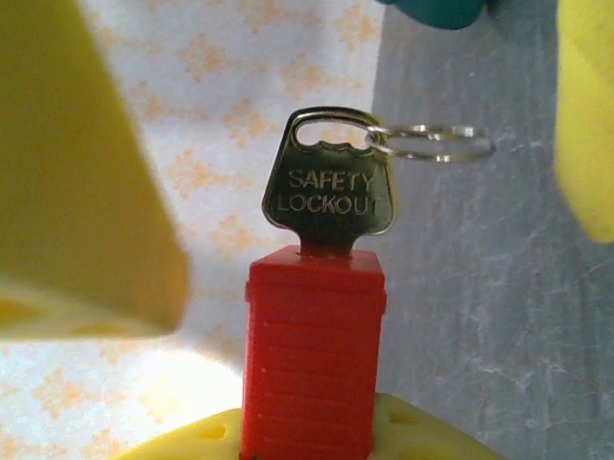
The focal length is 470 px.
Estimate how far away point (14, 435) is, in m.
0.556
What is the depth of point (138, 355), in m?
0.574
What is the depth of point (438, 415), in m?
0.338
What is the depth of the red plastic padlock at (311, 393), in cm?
7.0
